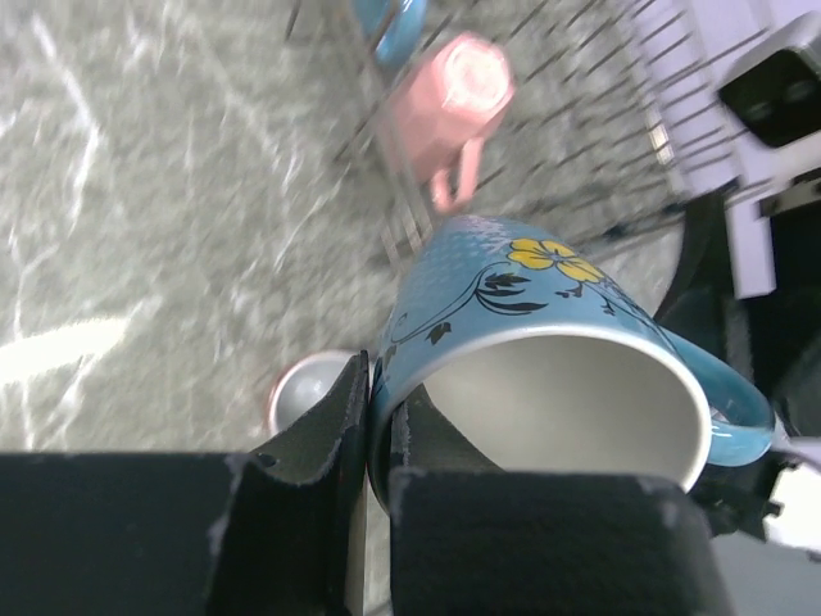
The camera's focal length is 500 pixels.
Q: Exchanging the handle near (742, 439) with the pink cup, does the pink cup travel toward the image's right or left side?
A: Right.
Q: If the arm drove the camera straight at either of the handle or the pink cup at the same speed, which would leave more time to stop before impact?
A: The pink cup.
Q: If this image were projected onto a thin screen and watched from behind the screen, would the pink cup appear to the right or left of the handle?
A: Right.
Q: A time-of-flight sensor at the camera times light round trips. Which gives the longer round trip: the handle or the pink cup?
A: The pink cup.
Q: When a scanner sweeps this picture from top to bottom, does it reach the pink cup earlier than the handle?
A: Yes.
